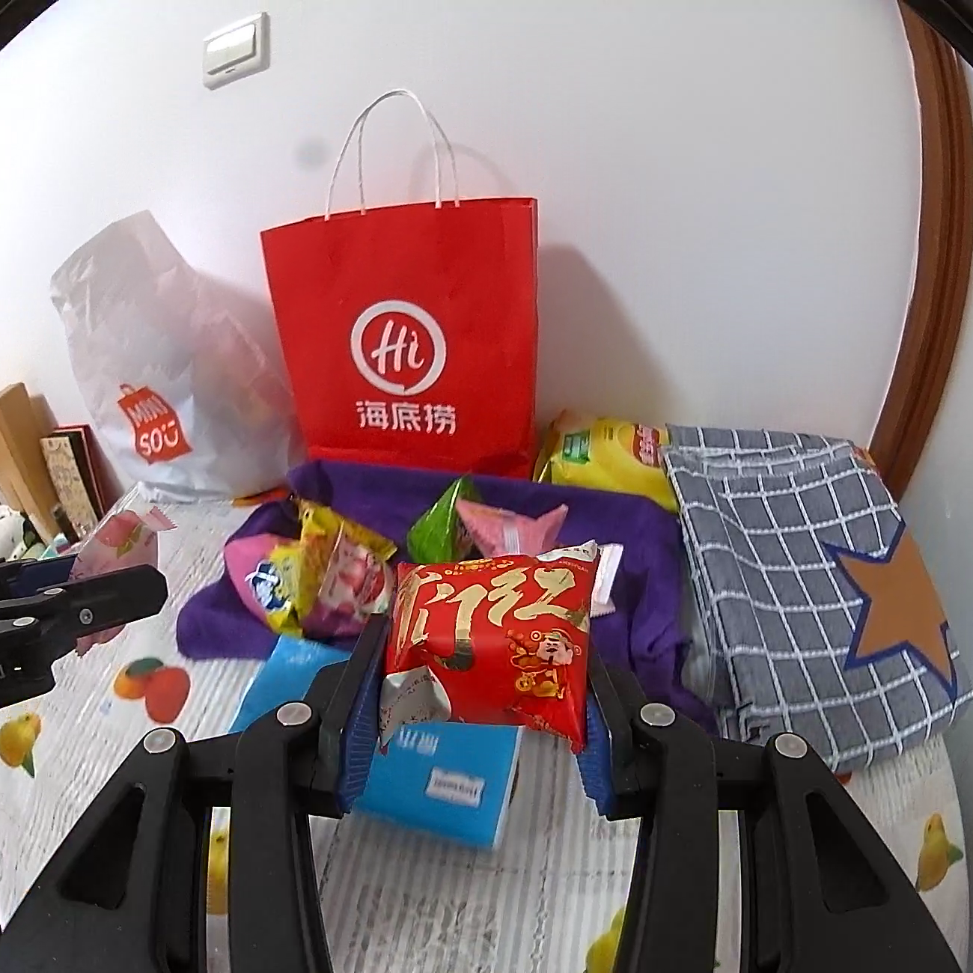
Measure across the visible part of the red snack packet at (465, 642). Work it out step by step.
Physical size ≈ 4.2 cm
Endpoints: (389, 640), (587, 647)
Size in the image = √((587 - 389)² + (647 - 640)²) = 198 px
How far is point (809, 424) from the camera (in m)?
0.45
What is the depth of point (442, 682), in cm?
8.8
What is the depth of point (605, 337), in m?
0.44
